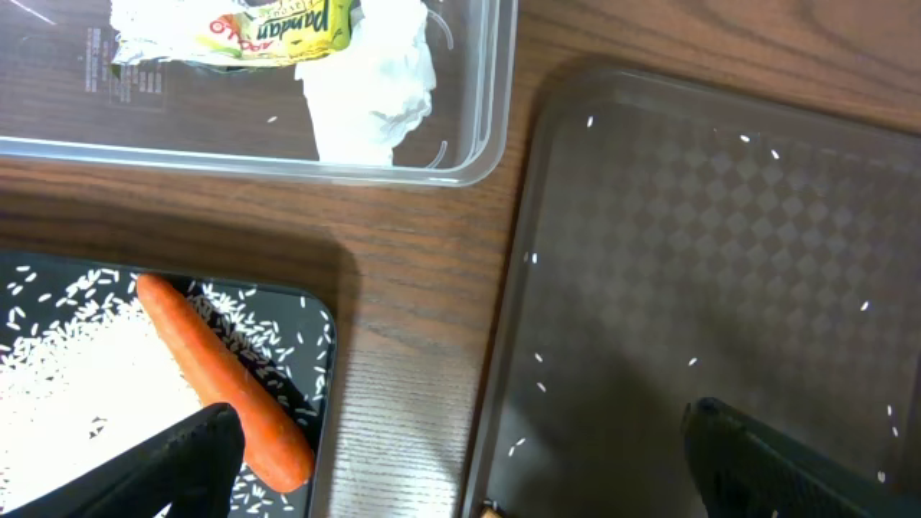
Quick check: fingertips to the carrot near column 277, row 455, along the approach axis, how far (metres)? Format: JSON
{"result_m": 0.104}

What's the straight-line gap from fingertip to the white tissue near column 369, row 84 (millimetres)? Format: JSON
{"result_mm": 203}

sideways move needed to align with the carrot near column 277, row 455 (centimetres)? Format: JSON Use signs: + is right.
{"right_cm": -9.8}

